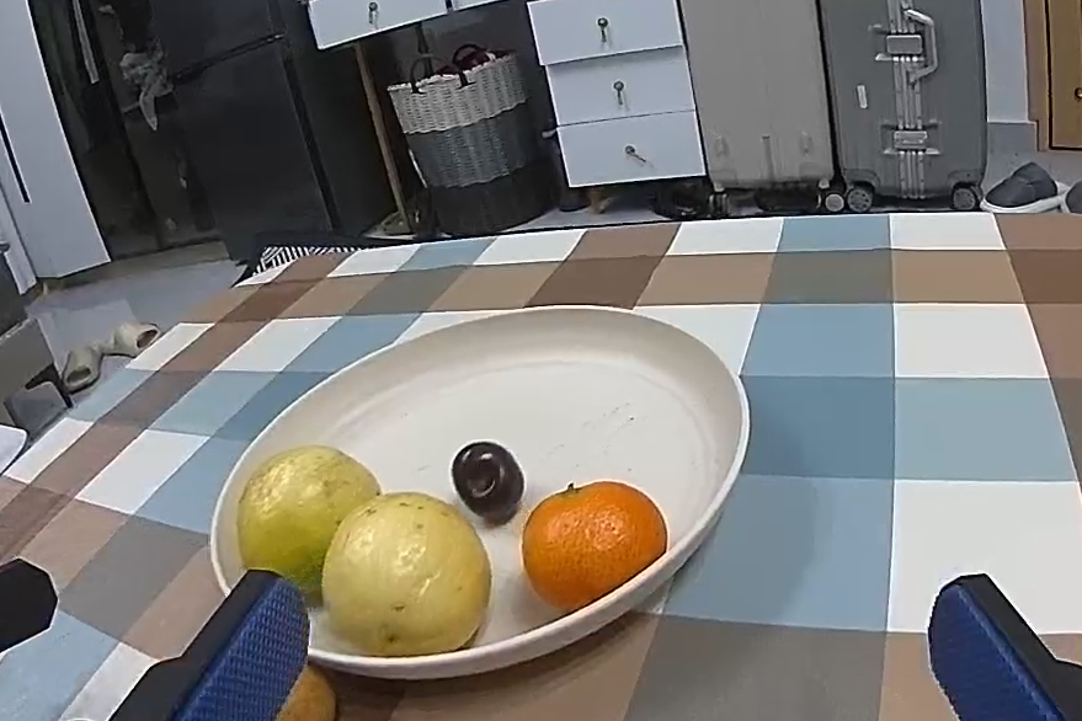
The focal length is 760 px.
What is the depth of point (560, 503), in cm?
20.0
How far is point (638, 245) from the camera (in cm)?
45.3
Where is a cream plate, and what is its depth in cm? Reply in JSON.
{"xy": [646, 374], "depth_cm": 30.5}
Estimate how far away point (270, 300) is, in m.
0.510
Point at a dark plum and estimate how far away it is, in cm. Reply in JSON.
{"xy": [489, 479], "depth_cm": 24.5}
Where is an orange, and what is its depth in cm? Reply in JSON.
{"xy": [593, 543], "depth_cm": 18.8}
